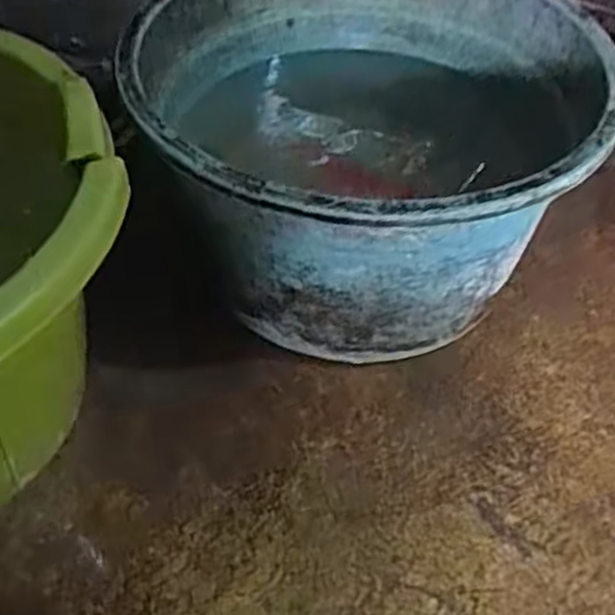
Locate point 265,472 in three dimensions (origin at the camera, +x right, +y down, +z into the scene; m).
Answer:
(-0.041, 0.162, 0.755)

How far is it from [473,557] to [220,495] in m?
0.24

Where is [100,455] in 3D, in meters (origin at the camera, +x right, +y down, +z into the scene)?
(-0.205, 0.147, 0.769)

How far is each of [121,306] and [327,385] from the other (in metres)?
0.24

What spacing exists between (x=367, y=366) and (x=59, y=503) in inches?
13.50

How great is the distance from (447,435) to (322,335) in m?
0.17

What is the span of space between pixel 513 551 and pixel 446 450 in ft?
0.39

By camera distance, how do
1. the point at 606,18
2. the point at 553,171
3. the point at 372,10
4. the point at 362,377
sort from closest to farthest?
the point at 553,171, the point at 362,377, the point at 372,10, the point at 606,18

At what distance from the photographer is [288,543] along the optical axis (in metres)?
0.71

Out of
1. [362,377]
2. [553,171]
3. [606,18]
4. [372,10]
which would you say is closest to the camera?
[553,171]

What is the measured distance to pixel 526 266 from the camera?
93.4 cm

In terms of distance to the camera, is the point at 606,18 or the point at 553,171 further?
the point at 606,18

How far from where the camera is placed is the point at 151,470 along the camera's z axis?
0.76m

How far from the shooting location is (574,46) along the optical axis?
0.82 m

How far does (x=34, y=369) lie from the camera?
0.61 meters

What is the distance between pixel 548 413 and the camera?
0.81 metres

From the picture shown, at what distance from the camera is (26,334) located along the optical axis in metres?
0.52

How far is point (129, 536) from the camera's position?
28.04 inches

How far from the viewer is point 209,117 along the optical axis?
0.96 meters

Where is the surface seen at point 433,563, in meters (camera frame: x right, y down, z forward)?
(0.115, 0.234, 0.701)

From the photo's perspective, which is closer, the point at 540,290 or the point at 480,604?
the point at 480,604

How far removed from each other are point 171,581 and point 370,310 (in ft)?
1.03
